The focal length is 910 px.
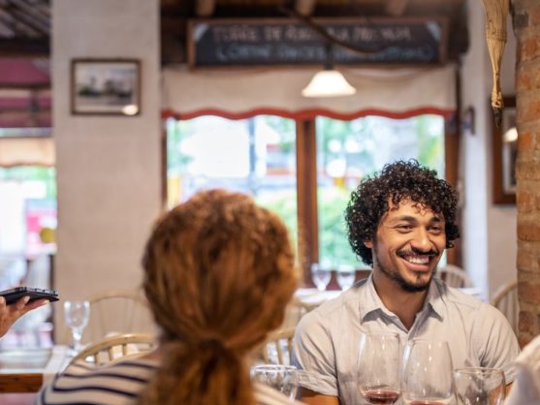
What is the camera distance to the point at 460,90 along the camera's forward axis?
6.56 m

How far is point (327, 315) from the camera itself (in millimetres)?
2358

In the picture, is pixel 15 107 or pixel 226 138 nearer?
pixel 226 138

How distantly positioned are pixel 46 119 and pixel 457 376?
12958 mm

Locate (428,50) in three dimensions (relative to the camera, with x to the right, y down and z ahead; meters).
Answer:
(1.10, -1.06, 6.46)

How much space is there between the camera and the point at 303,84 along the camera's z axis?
256 inches

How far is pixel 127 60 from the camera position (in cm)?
574

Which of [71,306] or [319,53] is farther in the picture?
[319,53]

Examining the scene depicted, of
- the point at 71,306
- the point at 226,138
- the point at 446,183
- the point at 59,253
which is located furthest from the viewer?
the point at 226,138

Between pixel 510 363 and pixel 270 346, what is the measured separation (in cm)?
186

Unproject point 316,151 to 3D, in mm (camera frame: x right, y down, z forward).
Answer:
(345, -379, 6835)

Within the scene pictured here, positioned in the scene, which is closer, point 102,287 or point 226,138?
point 102,287

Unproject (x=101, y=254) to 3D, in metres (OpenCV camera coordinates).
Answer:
(-1.07, 0.33, 5.72)

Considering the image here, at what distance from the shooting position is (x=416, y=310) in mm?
2423

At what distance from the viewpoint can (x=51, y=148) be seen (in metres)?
13.5

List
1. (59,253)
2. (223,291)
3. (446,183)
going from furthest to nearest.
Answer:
(59,253)
(446,183)
(223,291)

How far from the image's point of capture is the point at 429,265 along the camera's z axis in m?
2.36

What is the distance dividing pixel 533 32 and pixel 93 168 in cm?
375

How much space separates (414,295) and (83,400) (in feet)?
4.72

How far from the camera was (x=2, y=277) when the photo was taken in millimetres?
8699

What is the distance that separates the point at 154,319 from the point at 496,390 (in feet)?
2.49

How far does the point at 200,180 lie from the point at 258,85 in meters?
0.86

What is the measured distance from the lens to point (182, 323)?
107 centimetres
